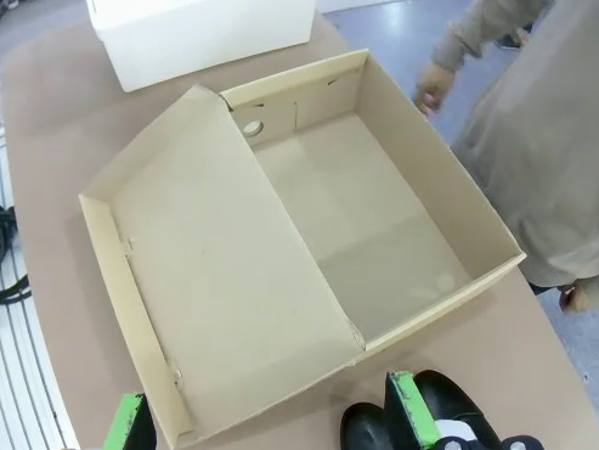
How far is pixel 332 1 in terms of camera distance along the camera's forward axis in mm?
2311

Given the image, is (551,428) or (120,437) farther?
(551,428)

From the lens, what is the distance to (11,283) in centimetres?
63.8

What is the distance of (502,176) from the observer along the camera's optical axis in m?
0.660

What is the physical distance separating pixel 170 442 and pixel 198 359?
9.5 cm

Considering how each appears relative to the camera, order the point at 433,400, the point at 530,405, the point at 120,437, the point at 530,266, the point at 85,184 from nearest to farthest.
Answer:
the point at 120,437 < the point at 433,400 < the point at 530,405 < the point at 85,184 < the point at 530,266

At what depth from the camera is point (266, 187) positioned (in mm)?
447

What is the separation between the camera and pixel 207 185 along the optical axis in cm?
47.5

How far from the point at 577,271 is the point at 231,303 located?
22.87 inches

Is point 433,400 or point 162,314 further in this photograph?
point 162,314

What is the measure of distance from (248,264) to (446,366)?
0.269m

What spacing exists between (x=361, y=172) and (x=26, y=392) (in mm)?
610

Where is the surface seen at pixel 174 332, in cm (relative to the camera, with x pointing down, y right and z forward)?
(12.0, -14.0, 47.2)

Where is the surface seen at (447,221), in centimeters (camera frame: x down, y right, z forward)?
(-0.5, 19.2, 55.1)

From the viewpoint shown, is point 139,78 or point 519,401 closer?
point 519,401

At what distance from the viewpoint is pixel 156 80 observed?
66.2 centimetres

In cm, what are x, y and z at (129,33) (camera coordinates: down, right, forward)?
(-27.3, -23.4, 55.0)

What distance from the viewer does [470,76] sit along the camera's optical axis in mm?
2119

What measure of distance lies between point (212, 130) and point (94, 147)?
0.784 ft

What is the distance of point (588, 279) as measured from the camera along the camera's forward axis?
67.9cm

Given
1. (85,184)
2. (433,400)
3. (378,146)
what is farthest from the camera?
(378,146)

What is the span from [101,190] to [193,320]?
0.749 ft

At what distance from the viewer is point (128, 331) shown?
0.453 meters
